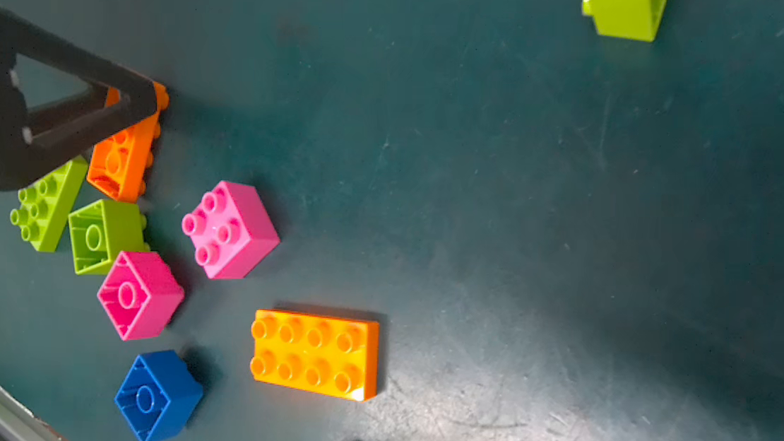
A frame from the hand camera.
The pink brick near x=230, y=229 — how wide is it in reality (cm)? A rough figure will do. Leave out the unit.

4

